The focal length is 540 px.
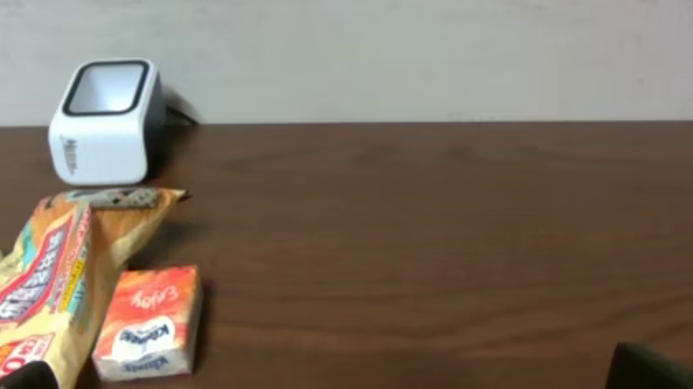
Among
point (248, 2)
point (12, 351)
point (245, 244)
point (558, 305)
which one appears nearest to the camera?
point (12, 351)

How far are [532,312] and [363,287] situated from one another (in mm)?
109

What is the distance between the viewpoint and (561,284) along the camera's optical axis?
14.43 inches

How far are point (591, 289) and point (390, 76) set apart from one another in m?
0.321

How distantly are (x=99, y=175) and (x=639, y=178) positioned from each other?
0.492m

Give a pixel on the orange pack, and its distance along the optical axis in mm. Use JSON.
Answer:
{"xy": [150, 323], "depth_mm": 298}

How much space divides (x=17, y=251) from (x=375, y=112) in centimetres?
38.6

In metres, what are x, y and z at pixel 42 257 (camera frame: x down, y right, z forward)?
(0.042, -0.202, 0.343)

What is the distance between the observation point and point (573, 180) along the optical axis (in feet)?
1.604

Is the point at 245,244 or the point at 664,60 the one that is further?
the point at 664,60

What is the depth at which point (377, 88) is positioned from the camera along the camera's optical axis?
0.598 m

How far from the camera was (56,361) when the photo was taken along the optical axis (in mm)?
262

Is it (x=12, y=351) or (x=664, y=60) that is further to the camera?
(x=664, y=60)

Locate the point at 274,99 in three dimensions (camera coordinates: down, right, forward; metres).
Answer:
(-0.107, -0.082, 0.607)

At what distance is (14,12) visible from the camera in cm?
56.3

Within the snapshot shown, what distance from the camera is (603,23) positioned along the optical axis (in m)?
0.559

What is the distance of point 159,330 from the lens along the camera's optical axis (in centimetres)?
29.4

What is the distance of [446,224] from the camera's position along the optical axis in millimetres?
431
